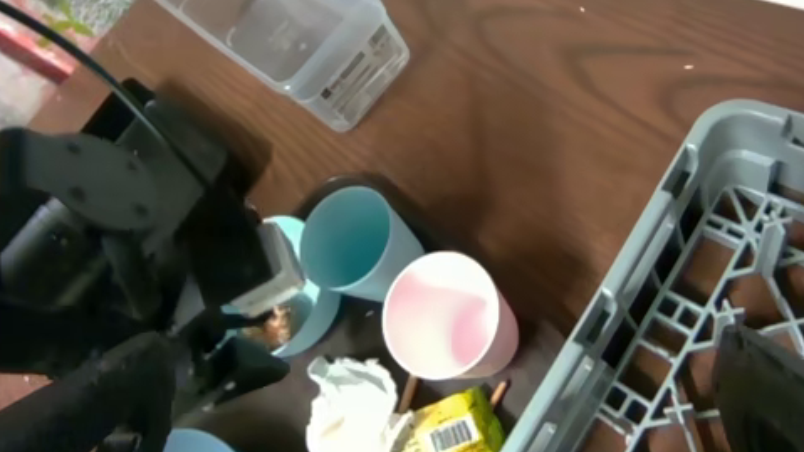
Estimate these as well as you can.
* **gripper advance to level with the light-blue cup @ (360,242):** 28 centimeters
* **the pink cup @ (448,326) depth:** 37 centimeters
* **sideways alignment to the light-blue cup @ (360,242):** 7 centimeters left
